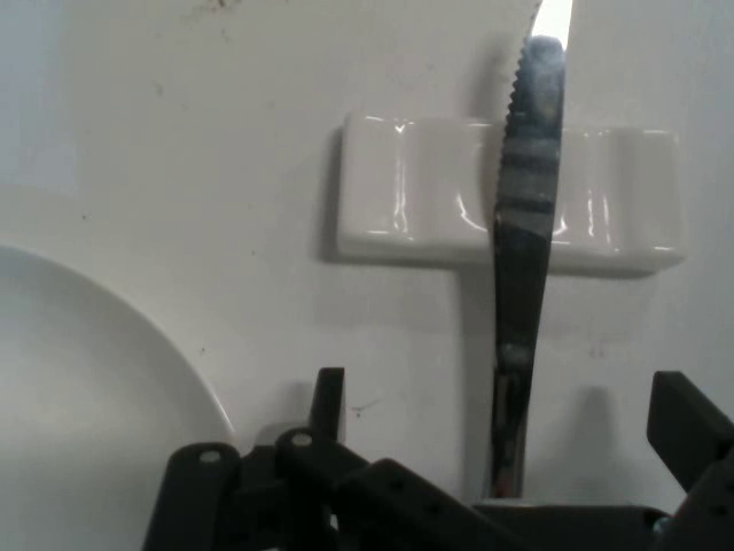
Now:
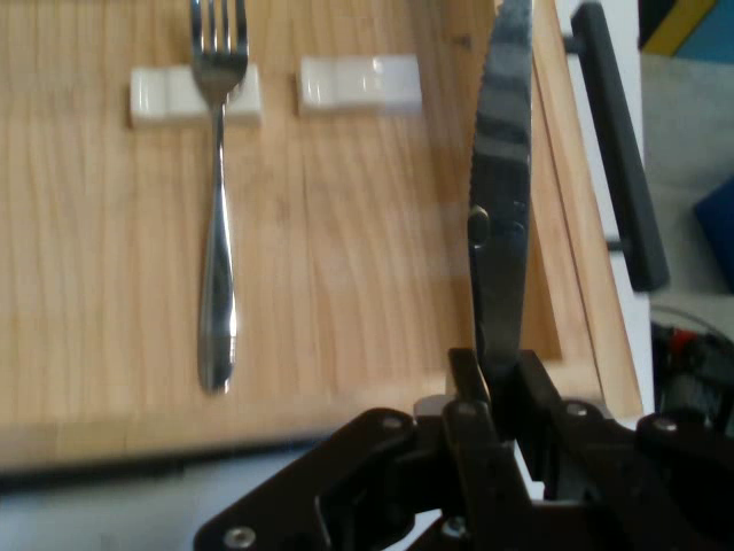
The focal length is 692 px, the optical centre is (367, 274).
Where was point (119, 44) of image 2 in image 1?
out of view
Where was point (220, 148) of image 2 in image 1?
out of view
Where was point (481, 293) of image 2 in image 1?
moved
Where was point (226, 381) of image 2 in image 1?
out of view
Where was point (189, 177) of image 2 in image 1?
out of view
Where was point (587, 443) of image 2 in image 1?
on the gripper
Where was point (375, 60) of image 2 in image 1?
out of view
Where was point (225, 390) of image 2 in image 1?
out of view
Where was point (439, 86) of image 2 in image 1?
out of view
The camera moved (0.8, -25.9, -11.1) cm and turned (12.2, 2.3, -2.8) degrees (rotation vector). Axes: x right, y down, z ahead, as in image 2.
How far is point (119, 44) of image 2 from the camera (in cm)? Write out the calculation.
Same point in image 1: out of view, so can't triangulate
Estimated depth ≈ 43.5 cm
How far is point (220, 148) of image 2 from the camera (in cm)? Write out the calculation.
Same point in image 1: out of view, so can't triangulate
Estimated depth ≈ 41.6 cm
